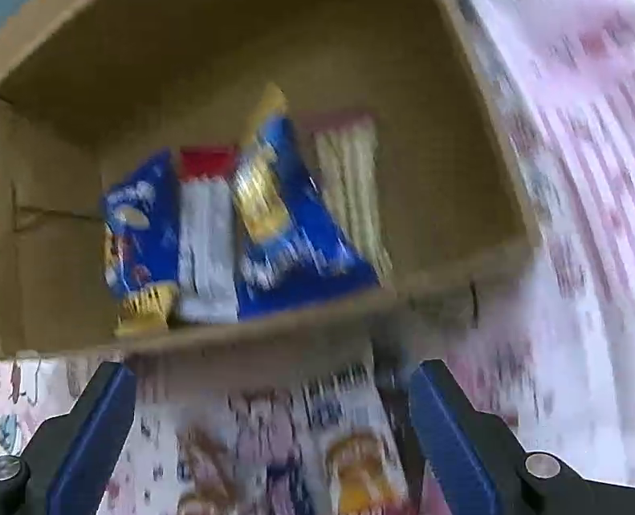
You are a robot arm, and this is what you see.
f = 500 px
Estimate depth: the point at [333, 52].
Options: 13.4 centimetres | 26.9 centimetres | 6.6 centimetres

26.9 centimetres

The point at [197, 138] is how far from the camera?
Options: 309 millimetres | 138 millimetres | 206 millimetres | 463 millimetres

309 millimetres

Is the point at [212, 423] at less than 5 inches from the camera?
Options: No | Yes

No

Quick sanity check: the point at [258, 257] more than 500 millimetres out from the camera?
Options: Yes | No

No

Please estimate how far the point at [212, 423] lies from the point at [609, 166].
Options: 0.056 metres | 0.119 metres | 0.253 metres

0.253 metres

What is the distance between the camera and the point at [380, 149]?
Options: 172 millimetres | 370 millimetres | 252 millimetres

252 millimetres

